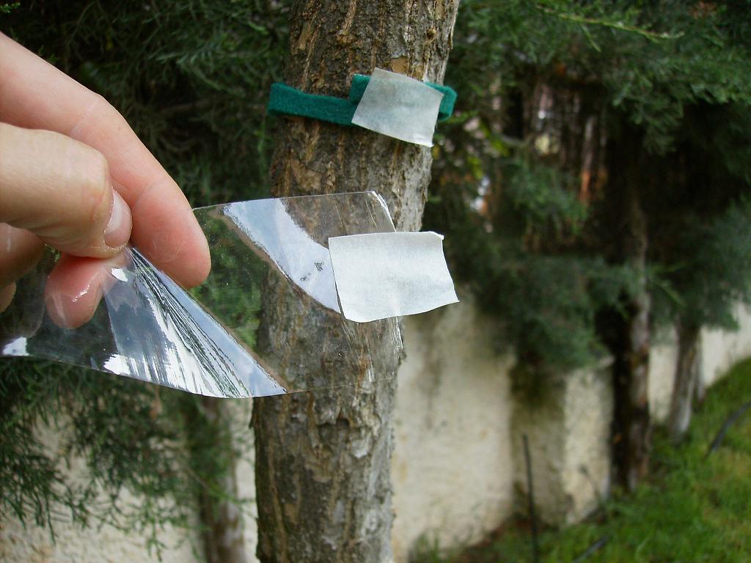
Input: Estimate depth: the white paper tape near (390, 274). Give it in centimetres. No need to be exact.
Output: 24 cm
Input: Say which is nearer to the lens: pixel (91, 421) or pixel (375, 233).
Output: Pixel (375, 233)
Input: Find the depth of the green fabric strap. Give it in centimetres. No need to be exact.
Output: 26 cm
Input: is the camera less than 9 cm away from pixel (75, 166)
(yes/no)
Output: No
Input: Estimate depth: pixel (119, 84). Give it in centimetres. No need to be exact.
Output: 35 cm
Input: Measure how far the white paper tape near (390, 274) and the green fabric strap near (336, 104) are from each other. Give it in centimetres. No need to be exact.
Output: 6 cm
